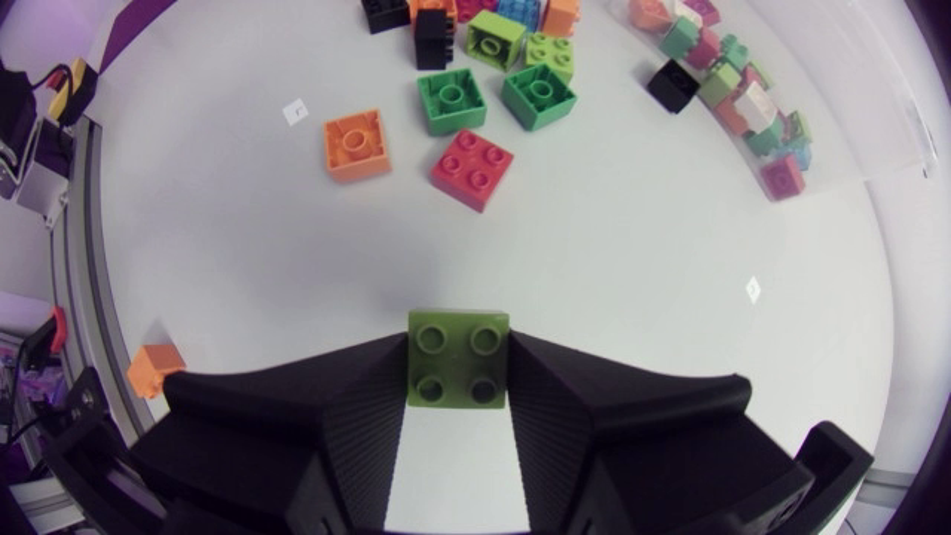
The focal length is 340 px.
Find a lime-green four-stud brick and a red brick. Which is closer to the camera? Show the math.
Lime-green four-stud brick: at (456, 354), depth ≈ 9.7 cm
Red brick: at (474, 164), depth ≈ 16.7 cm
Depths: 9.7 < 16.7
Closer to the camera: lime-green four-stud brick
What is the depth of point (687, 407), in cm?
3.7
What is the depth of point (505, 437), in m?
0.16
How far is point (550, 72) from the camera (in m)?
0.18
